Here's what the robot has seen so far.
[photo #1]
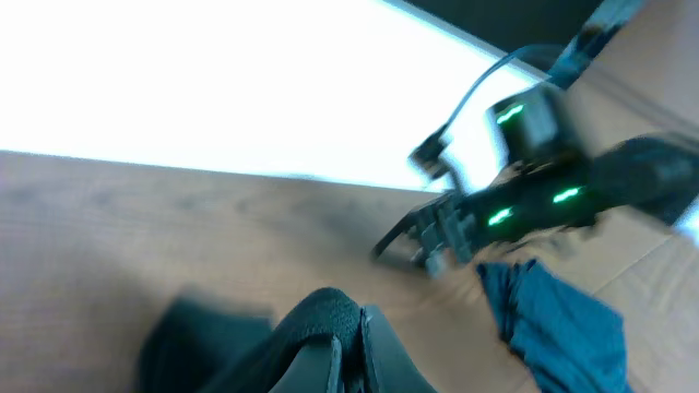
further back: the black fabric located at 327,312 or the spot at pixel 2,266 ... the spot at pixel 2,266
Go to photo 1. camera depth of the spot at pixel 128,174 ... 55.9 cm
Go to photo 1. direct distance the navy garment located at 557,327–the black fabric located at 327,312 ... 77.6 cm
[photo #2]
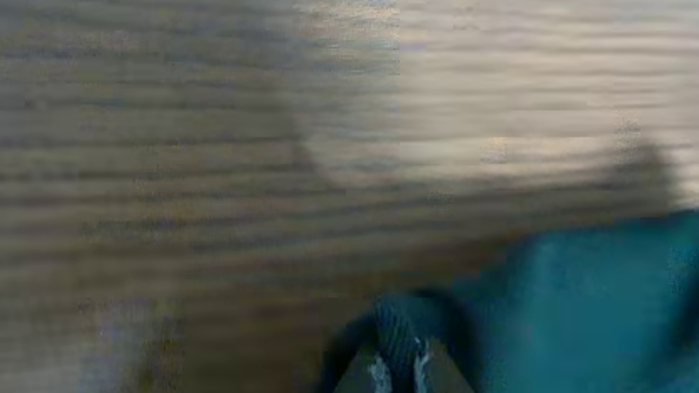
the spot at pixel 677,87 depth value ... 18.9 cm
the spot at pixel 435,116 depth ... 15.1 cm
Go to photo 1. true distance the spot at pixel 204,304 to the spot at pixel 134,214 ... 17.6 cm
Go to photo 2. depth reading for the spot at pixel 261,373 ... 13.2 cm
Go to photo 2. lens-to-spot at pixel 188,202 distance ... 12.7 cm
